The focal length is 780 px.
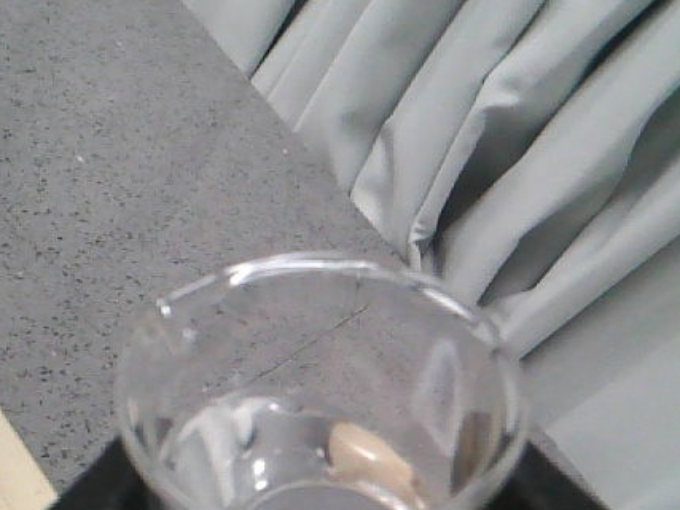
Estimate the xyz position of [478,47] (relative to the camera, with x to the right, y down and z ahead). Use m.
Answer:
(0.083, -0.124, 0.471)

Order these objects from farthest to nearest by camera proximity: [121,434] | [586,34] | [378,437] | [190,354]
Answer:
[586,34], [378,437], [190,354], [121,434]

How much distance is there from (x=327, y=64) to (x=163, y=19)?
0.424 feet

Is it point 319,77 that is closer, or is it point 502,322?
point 502,322

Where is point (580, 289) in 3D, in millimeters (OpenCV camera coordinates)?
(147, 21, 482)

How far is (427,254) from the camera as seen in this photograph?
55.7 centimetres

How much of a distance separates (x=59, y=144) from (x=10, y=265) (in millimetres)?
96

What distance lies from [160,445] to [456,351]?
4.3 cm

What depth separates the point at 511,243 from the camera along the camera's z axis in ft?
1.615

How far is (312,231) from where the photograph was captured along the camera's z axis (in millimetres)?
511

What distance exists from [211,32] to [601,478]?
429 mm

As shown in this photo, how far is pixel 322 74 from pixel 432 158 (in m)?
0.106

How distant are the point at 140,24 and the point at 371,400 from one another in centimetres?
47.1

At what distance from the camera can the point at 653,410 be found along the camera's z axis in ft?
1.656

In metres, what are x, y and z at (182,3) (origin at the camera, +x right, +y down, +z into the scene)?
(-0.122, -0.194, 0.607)

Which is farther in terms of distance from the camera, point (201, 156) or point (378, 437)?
point (201, 156)

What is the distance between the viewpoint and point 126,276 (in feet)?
1.272

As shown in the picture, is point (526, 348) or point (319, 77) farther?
point (319, 77)

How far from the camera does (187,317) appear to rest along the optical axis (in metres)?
0.122

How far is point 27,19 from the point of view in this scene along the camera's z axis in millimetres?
476

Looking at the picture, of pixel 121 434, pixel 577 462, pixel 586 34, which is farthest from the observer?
pixel 577 462

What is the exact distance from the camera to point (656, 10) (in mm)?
426

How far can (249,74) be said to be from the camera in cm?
59.9
